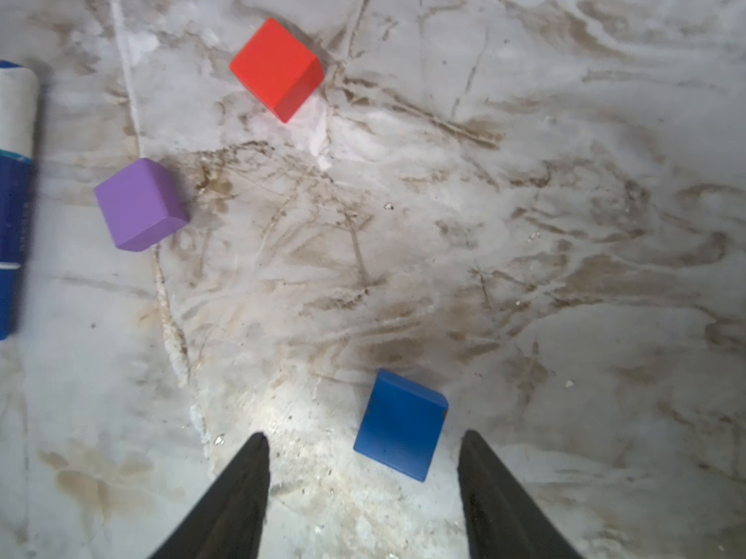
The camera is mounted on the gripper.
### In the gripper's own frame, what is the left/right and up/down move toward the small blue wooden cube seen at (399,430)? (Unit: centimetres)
right by 1.5 cm, then down by 2.6 cm

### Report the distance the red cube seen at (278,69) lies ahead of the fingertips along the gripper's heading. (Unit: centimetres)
10.7 cm

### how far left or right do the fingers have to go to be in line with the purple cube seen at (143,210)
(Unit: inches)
left by 3.8 in

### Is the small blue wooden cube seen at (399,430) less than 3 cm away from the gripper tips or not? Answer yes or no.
no

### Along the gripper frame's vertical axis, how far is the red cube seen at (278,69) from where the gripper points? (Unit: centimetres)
up by 9.2 cm

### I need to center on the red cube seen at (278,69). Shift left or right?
left

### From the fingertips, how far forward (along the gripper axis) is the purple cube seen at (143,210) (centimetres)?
8.2 cm

